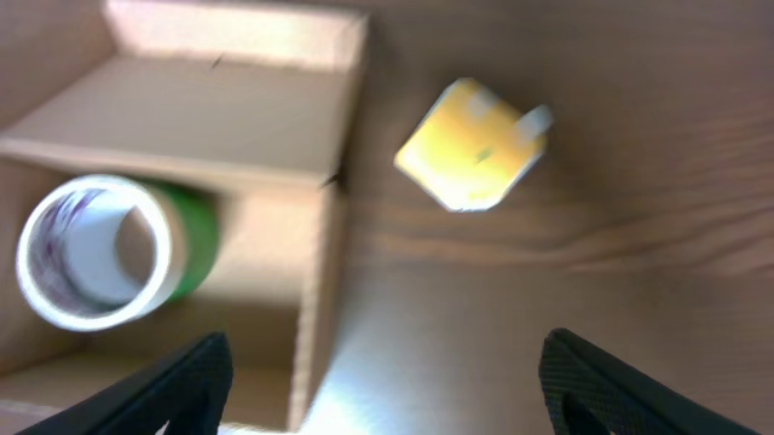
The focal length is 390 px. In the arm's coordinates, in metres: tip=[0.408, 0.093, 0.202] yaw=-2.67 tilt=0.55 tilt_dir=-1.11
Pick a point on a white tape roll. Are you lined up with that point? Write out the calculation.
White tape roll: pixel (85, 295)
Spot straight below the gripper: (383, 293)
Error right in the picture: about -0.197 m
Error up in the picture: about 0.001 m
Picture right, in the arm's axes = (cos(yaw), sin(yaw)) = (cos(-2.67), sin(-2.67)) = (-0.891, -0.454)
Picture up, in the arm's axes = (-sin(yaw), cos(yaw)) = (0.454, -0.891)
Move = error right * picture right + error up * picture up = -0.197 * (-0.891, -0.454) + 0.001 * (0.454, -0.891) = (0.176, 0.089) m
New position = tip + move = (0.408, 0.093) + (0.176, 0.089) = (0.584, 0.182) m
Length of the move = sqrt(0.176^2 + 0.089^2) = 0.197 m
Lined up (within 0.02 m)? 0.197 >= 0.02, so no
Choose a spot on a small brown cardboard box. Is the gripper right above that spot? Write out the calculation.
Small brown cardboard box: pixel (191, 94)
Spot straight below the gripper: (383, 293)
Error right in the picture: about -0.132 m
Error up in the picture: about 0.136 m
Picture right, in the arm's axes = (cos(yaw), sin(yaw)) = (cos(-2.67), sin(-2.67)) = (-0.891, -0.454)
Picture up, in the arm's axes = (-sin(yaw), cos(yaw)) = (0.454, -0.891)
Move = error right * picture right + error up * picture up = -0.132 * (-0.891, -0.454) + 0.136 * (0.454, -0.891) = (0.179, -0.061) m
New position = tip + move = (0.408, 0.093) + (0.179, -0.061) = (0.587, 0.032) m
Length of the move = sqrt(0.179^2 + (-0.061)^2) = 0.189 m
Lined up (within 0.02 m)? 0.189 >= 0.02, so no
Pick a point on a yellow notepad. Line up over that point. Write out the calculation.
Yellow notepad: pixel (474, 146)
Spot straight below the gripper: (383, 293)
Error right in the picture: about 0.068 m
Error up in the picture: about 0.111 m
Picture right, in the arm's axes = (cos(yaw), sin(yaw)) = (cos(-2.67), sin(-2.67)) = (-0.891, -0.454)
Picture up, in the arm's axes = (-sin(yaw), cos(yaw)) = (0.454, -0.891)
Move = error right * picture right + error up * picture up = 0.068 * (-0.891, -0.454) + 0.111 * (0.454, -0.891) = (-0.010, -0.130) m
New position = tip + move = (0.408, 0.093) + (-0.010, -0.130) = (0.398, -0.037) m
Length of the move = sqrt((-0.010)^2 + (-0.130)^2) = 0.130 m
Lined up before moving (within 0.02 m)? 0.130 >= 0.02, so no
